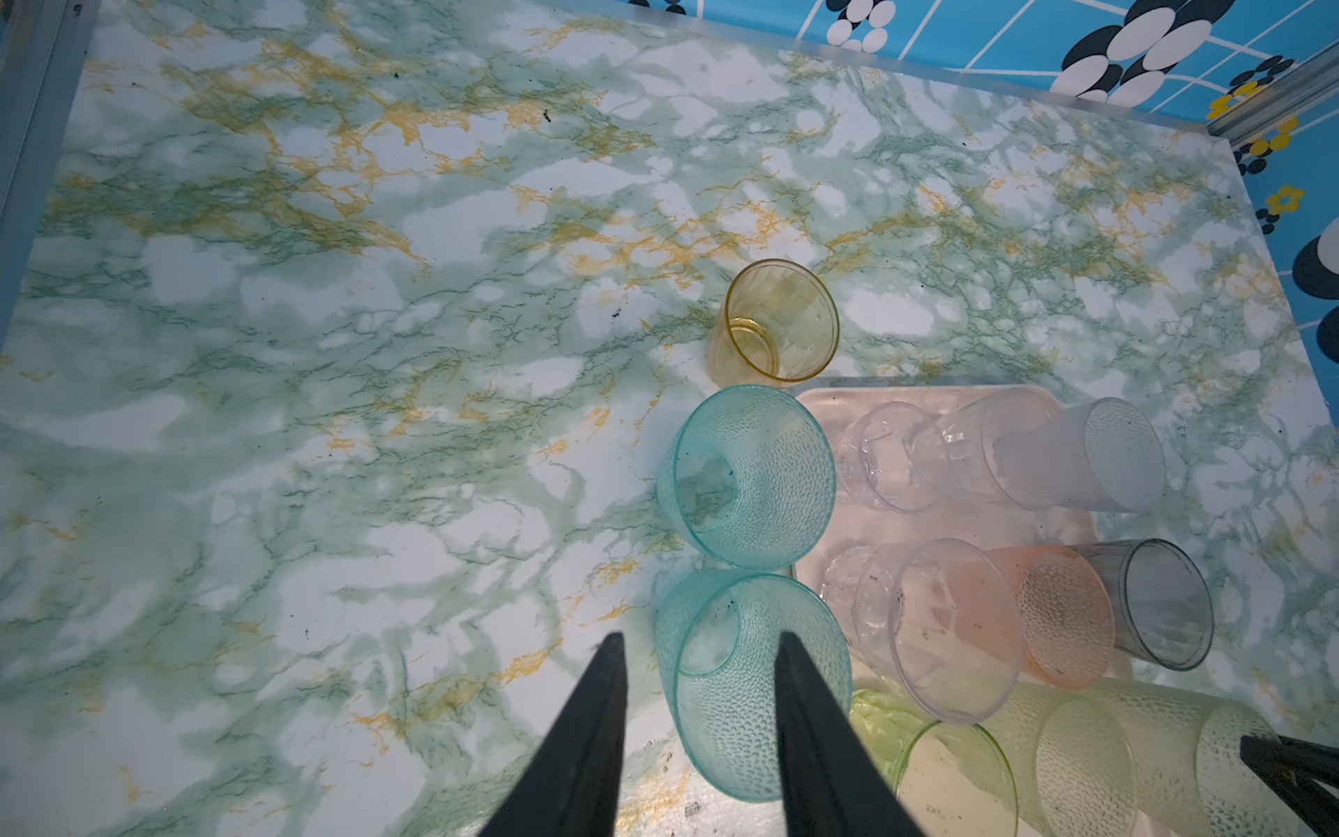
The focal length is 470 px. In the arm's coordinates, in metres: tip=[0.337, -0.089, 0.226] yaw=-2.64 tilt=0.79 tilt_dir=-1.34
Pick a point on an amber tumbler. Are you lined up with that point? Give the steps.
Amber tumbler: at (778, 323)
Where the gripper would land if lowered vertically: (605, 578)
Error right in the picture: about 0.120 m
Error up in the picture: about 0.168 m
Picture right, in the arm's axes = (cos(yaw), sin(yaw)) = (cos(-2.64), sin(-2.64)) = (-0.877, -0.481)
Picture up, in the arm's axes = (-sin(yaw), cos(yaw)) = (0.481, -0.877)
Move = error right * picture right + error up * picture up = 0.120 * (-0.877, -0.481) + 0.168 * (0.481, -0.877) = (-0.024, -0.205) m
Goal = tip + move = (0.337, -0.089) + (-0.024, -0.205) = (0.313, -0.294) m
Length of the move = sqrt((-0.024)^2 + (-0.205)^2) = 0.206 m
Lined up (within 0.02 m)? 0.206 >= 0.02, so no
